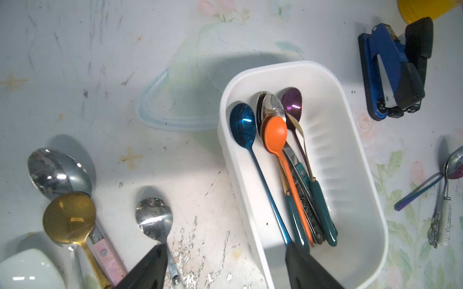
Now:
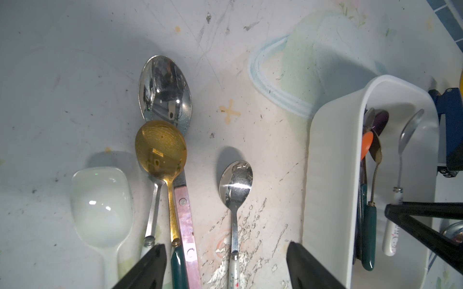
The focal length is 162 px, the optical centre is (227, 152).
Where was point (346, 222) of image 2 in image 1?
[247, 219]
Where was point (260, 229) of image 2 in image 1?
[199, 246]
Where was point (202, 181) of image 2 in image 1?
[123, 226]
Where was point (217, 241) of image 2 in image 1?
hidden
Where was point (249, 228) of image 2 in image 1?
[188, 249]
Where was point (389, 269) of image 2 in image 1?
[354, 238]
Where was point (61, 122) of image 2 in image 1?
out of view
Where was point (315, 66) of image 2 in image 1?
[207, 79]
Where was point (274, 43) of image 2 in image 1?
[156, 82]
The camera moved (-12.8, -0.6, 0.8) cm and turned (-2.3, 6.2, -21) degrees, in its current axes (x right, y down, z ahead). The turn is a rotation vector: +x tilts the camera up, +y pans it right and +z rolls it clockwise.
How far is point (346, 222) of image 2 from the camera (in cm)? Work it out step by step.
Same point in image 1: (247, 219)
Lens distortion: small, but non-square pixels can throw off triangulation
Depth by eye ≈ 14.8 cm
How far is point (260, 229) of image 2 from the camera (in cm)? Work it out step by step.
Same point in image 1: (199, 246)
Lens distortion: small, but non-square pixels can throw off triangulation
Depth by eye ≈ 18.9 cm
